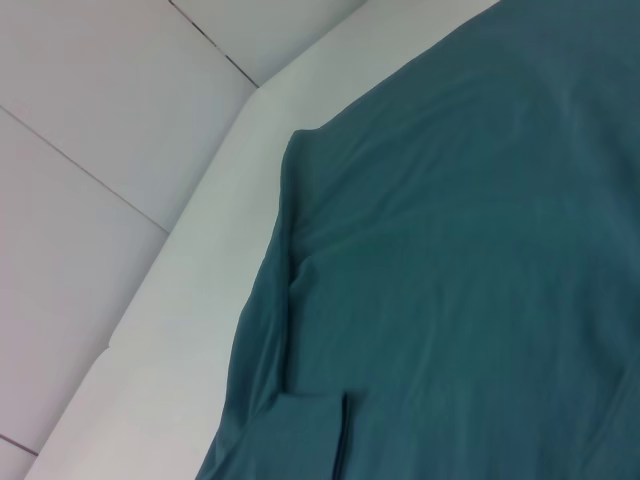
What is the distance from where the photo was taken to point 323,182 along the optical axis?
2.091ft

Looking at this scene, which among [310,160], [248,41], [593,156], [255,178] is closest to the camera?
[593,156]

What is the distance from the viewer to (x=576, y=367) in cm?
27.9

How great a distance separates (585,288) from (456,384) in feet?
0.271

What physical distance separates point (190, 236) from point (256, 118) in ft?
0.885

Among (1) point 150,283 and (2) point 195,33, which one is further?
(2) point 195,33

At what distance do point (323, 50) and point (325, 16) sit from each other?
74 millimetres

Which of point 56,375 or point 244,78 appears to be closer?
point 56,375

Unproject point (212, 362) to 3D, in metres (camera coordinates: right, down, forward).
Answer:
(-0.108, 0.115, 0.580)

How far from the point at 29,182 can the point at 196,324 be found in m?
0.395

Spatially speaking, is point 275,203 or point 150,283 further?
point 150,283

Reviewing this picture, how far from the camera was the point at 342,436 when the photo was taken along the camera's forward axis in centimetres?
36.3

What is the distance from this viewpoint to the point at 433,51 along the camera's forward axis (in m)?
0.652

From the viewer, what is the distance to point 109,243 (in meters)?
0.944

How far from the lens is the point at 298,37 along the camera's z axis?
1087 mm

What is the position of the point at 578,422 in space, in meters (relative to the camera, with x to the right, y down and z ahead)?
(0.108, 0.077, 0.262)

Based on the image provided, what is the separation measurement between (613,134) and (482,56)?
0.725ft

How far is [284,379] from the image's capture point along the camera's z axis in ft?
1.473

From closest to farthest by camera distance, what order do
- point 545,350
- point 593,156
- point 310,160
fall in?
point 545,350, point 593,156, point 310,160

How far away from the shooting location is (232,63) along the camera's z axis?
1186 mm

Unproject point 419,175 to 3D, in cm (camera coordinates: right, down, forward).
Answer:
(7.8, -5.6, 50.5)

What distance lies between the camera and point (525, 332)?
0.314 metres

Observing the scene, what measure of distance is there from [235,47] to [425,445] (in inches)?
38.78
